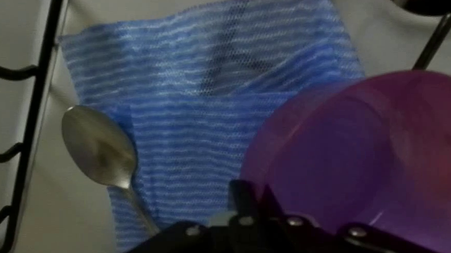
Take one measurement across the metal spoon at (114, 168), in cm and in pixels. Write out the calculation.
Physical size ≈ 3.4 cm
Edge pixels: (99, 183), (134, 150)
Size in the image = √((134 − 99)² + (183 − 150)²) = 48 px
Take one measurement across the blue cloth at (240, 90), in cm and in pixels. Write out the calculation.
Physical size ≈ 14.7 cm
Edge pixels: (127, 132), (353, 49)
Size in the image = √((353 − 127)² + (132 − 49)²) = 241 px
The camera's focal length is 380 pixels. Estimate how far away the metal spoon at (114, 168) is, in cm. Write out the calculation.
Depth = focal length × physical size / size in the image = 380 × 3.4 / 48 = 26.9 cm
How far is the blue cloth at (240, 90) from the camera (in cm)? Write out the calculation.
Depth = focal length × physical size / size in the image = 380 × 14.7 / 241 = 23.2 cm
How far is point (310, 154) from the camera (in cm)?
19.4
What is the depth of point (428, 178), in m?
0.188
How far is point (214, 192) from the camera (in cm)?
25.3
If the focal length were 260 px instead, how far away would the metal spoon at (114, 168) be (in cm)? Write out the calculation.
Depth = focal length × physical size / size in the image = 260 × 3.4 / 48 = 18.4 cm
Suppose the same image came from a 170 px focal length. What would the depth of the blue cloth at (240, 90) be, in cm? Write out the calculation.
Depth = focal length × physical size / size in the image = 170 × 14.7 / 241 = 10.4 cm
